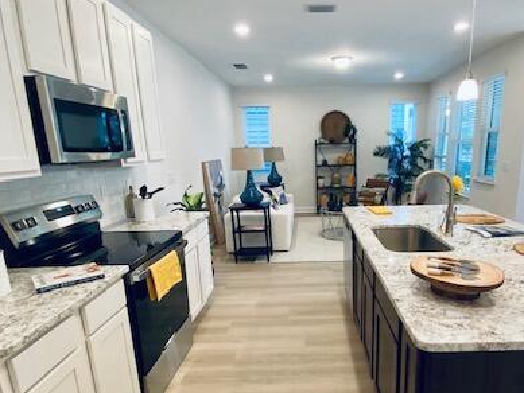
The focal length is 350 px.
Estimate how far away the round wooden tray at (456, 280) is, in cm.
133.6
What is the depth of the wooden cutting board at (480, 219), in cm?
266.6
